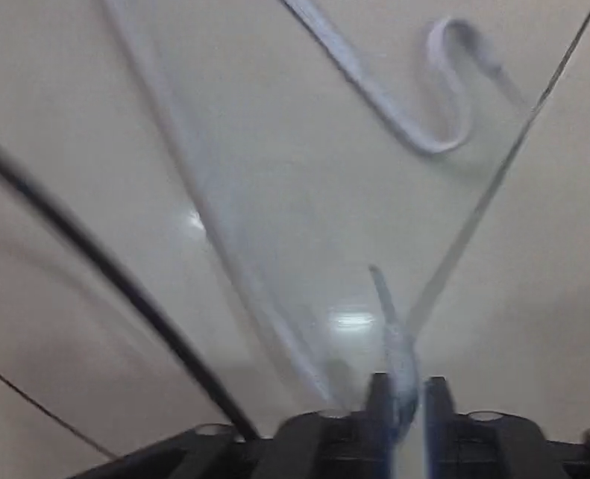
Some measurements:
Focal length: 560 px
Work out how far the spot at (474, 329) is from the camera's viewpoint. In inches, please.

Approximately 7.9 in.

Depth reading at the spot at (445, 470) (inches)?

Approximately 3.6 in.

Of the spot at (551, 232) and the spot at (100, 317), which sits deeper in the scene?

The spot at (551, 232).

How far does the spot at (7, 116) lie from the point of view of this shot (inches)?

Approximately 7.0 in.

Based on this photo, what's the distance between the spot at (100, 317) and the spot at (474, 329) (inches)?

Approximately 5.4 in.

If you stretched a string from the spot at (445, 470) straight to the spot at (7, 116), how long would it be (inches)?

Approximately 7.1 in.

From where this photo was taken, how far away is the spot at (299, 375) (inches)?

Approximately 7.4 in.

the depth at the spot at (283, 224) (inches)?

Approximately 7.6 in.

